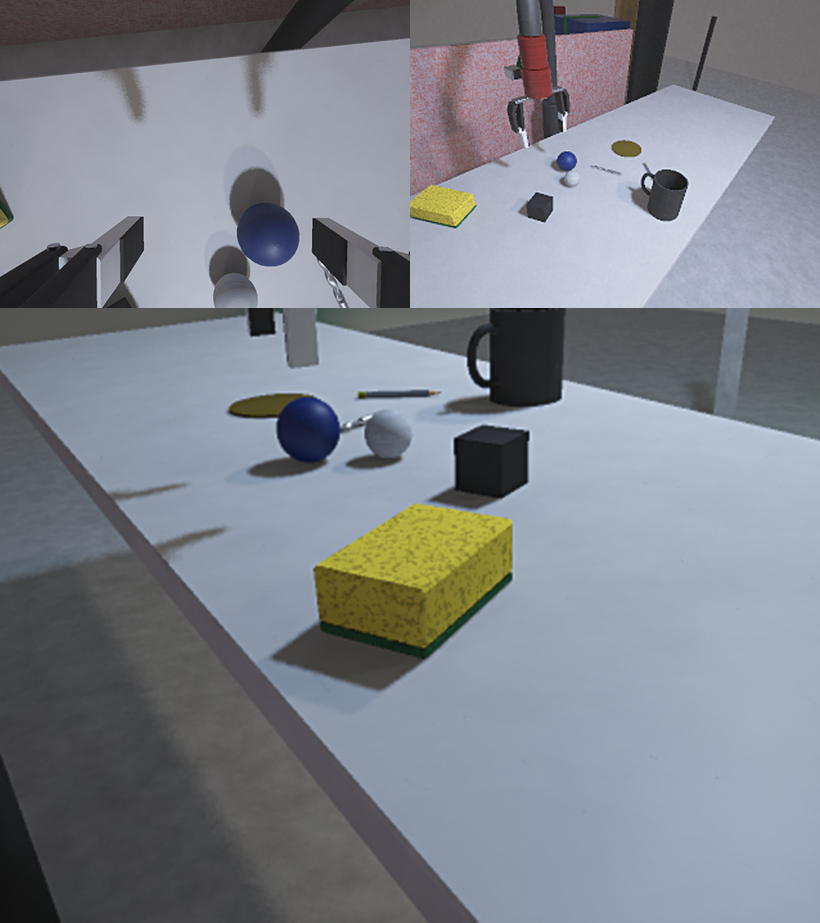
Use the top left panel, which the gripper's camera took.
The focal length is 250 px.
Question: How far is the surface at 260,111 from me, looking through this camera?
Answer: 25.7 cm.

Question: Depth of the ball at 267,234 from the viewer?
Answer: 20.6 cm.

Question: Can you see whether the surface at 205,295 or the surface at 190,7 is farther from the camera?
Answer: The surface at 190,7.

Question: What's the depth to the surface at 193,296?
Answer: 26.0 cm.

